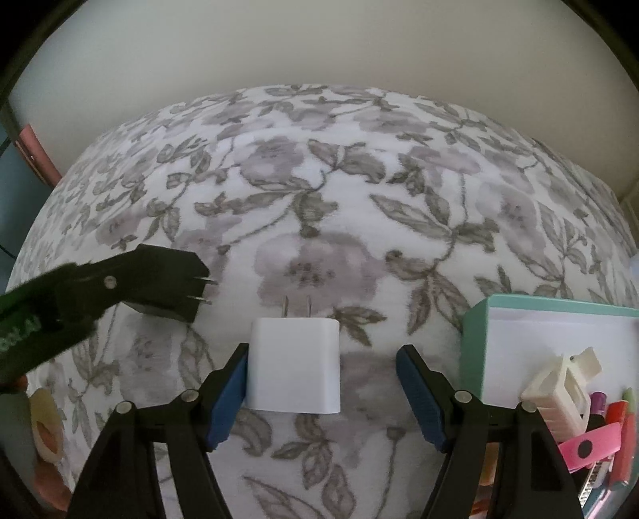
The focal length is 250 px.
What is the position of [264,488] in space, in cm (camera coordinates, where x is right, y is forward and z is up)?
(-3.2, 9.3, -11.0)

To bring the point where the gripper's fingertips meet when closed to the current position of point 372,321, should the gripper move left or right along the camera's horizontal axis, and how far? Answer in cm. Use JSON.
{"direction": "right", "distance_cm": 2.4}

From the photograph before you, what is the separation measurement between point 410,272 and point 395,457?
0.105m

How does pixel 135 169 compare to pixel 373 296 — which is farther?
pixel 135 169

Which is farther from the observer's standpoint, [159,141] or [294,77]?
[294,77]

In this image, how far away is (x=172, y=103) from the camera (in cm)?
33.1

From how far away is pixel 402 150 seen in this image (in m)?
0.188

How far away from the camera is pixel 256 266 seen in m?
0.148

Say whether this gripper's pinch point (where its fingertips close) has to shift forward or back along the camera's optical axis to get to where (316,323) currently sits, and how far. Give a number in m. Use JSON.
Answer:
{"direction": "back", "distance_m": 0.027}

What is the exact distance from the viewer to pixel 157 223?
6.84 inches

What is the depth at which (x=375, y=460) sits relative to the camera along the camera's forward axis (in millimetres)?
98

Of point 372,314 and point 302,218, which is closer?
point 372,314

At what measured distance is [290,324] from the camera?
0.103 m

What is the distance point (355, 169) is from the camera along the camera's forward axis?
0.174 m

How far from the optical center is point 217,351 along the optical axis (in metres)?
0.127

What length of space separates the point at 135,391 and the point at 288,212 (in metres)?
0.165

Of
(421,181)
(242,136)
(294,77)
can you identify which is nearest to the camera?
(421,181)

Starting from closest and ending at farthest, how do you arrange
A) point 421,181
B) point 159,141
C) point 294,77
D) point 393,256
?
point 393,256
point 421,181
point 159,141
point 294,77

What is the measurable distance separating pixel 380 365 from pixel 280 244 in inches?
3.68

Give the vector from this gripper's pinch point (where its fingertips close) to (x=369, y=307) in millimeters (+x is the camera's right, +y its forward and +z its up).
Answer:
(23, 3, 22)

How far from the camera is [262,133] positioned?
0.703 ft

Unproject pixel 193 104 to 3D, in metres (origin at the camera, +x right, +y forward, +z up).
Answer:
(-0.226, 0.299, 0.307)

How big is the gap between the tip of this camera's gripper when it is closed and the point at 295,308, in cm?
2.8

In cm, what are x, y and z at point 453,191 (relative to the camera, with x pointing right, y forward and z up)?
(9.9, 16.0, 6.9)

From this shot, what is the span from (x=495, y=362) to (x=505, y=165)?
0.199 meters

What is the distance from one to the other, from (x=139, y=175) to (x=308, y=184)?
9.02 inches

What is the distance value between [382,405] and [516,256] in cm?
13.9
